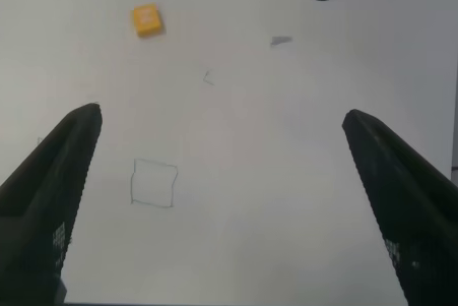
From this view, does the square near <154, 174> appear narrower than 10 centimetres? yes
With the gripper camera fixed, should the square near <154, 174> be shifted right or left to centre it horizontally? right
